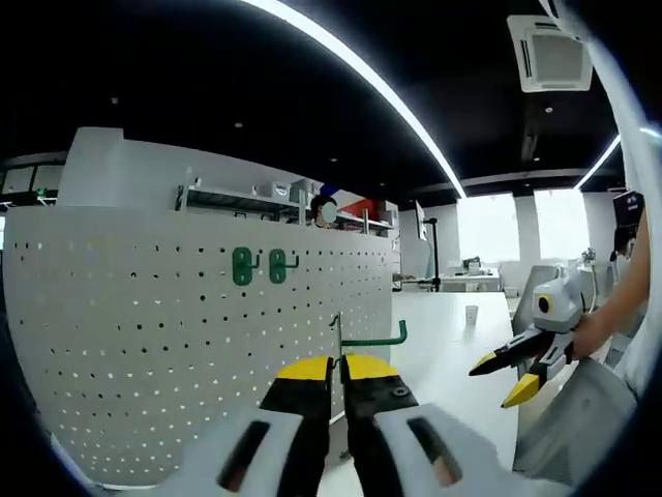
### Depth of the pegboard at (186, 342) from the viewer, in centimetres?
18.1 centimetres

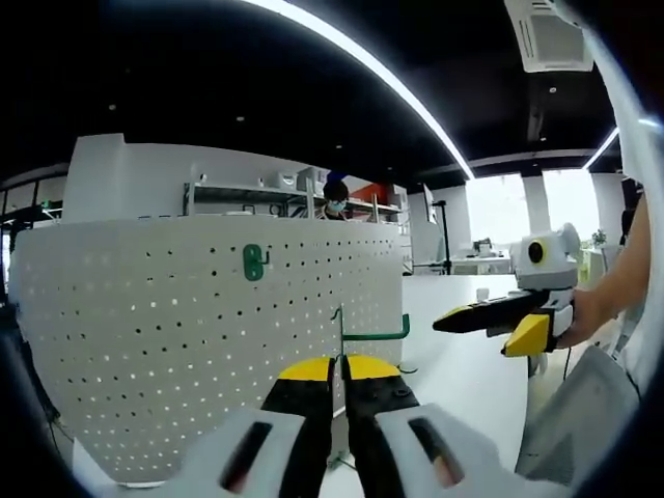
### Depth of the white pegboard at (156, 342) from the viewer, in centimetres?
16.2 centimetres

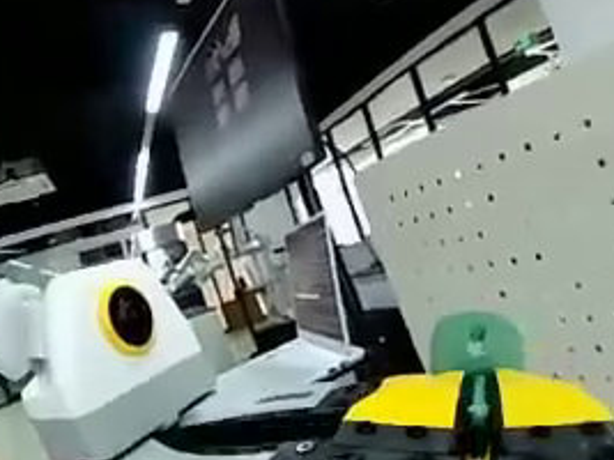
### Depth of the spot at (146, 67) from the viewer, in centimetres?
368.3 centimetres

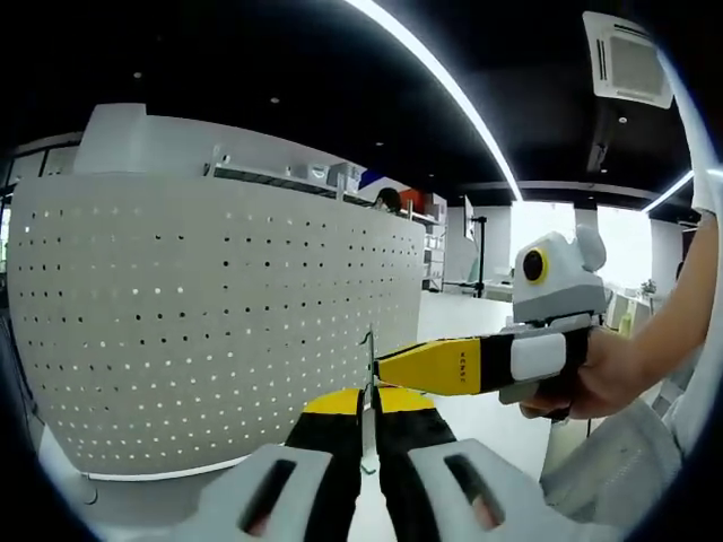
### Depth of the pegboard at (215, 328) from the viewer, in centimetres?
21.7 centimetres

